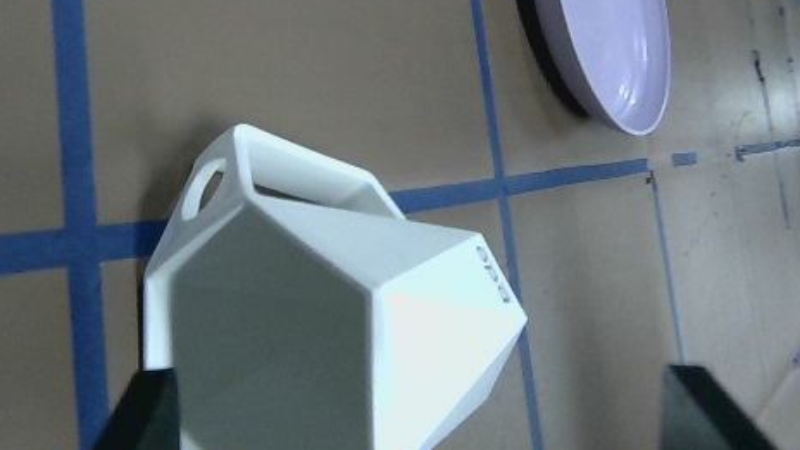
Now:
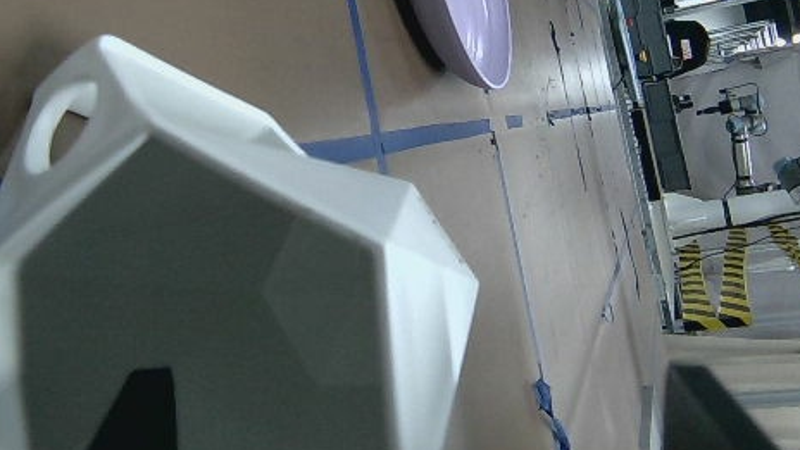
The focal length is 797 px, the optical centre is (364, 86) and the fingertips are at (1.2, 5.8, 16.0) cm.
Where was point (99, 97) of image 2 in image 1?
[227, 171]
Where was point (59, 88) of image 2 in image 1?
[207, 161]
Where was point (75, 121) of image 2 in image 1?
[219, 181]
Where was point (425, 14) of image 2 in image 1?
[563, 69]
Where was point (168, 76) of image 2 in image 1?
[284, 150]
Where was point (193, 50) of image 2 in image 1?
[320, 121]
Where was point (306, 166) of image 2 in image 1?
[362, 225]
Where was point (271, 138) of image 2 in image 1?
[369, 195]
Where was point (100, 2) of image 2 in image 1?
[248, 92]
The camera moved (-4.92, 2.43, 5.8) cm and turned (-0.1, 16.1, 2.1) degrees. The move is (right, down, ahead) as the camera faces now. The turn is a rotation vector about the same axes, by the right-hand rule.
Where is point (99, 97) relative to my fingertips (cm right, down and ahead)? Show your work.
In image 1: (227, 171)
Lens distortion: small
With the camera's turn undone = (227, 171) rotated by (0.1, -16.1, -2.1) degrees = (-18, 187)
Parallax in x = -18 - 99 = -117 px
Pixels from centre = -18 - 364 = -382 px
Depth = (focal length * move right - pixels from centre * move ahead) / parallax = (797 * (-4.92) - (-382) * 5.8) / (-117) = (-3921.24 - (-2215.6)) / (-117) = -1705.64 / (-117) = 14.6 cm
Right of the camera = (x - centre x) * depth / focal length = (99 - 364) * 14.6 / 797 = -4.9 cm
Down from the camera = (y - centre y) * depth / focal length = (97 - 86) * 14.6 / 797 = 0.2 cm
Offset = (right, down, depth) - fingertips = (-4.9, 0.2, 14.6) - (1.2, 5.8, 16.0) = (-6.1, -5.6, -1.4) cm
Between the fingers? no
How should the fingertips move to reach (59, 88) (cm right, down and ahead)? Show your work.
In image 1: (207, 161)
Lens distortion: small
With the camera's turn undone = (207, 161) rotated by (0.1, -16.1, -2.1) degrees = (-43, 178)
Parallax in x = -43 - 59 = -102 px
Pixels from centre = -43 - 364 = -407 px
Depth = (focal length * move right - pixels from centre * move ahead) / parallax = (797 * (-4.92) - (-407) * 5.8) / (-102) = (-3921.24 - (-2360.6)) / (-102) = -1560.64 / (-102) = 15.3 cm
Right of the camera = (x - centre x) * depth / focal length = (59 - 364) * 15.3 / 797 = -5.9 cm
Down from the camera = (y - centre y) * depth / focal length = (88 - 86) * 15.3 / 797 = 0.0 cm
Offset = (right, down, depth) - fingertips = (-5.9, 0.0, 15.3) - (1.2, 5.8, 16.0) = (-7.1, -5.8, -0.7) cm
Between the fingers? no
